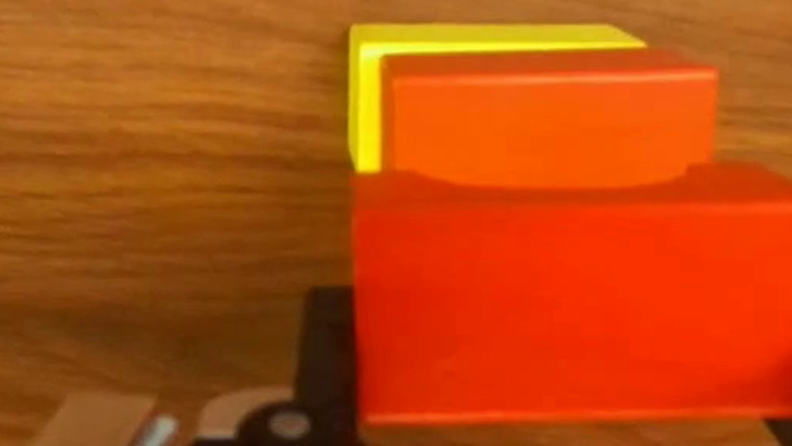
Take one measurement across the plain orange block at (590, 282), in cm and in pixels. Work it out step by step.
Physical size ≈ 3.1 cm
Edge pixels: (588, 189), (593, 418)
Size in pixels = sqrt((593 - 588)^2 + (418 - 189)^2) = 229 px
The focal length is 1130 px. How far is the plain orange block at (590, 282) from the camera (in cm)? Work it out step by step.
Distance = focal length * physical size / size in pixels = 1130 * 3.1 / 229 = 15.3 cm
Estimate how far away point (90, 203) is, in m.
0.272
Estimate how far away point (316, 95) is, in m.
0.268
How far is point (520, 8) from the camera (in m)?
0.267
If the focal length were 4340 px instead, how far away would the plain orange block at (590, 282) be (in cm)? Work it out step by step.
Distance = focal length * physical size / size in pixels = 4340 * 3.1 / 229 = 58.8 cm
